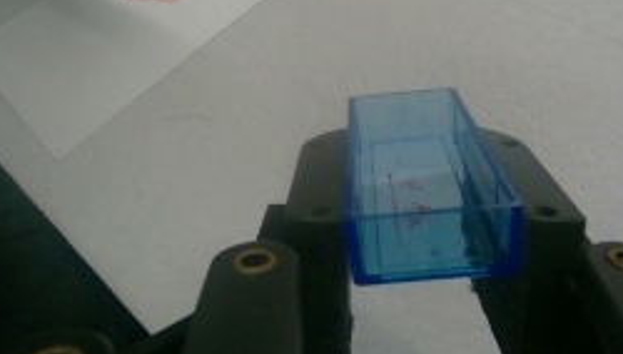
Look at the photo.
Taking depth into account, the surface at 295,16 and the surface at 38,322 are 16.6 cm apart.
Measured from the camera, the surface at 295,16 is 25.6 cm away.
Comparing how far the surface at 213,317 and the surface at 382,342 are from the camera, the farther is the surface at 382,342.
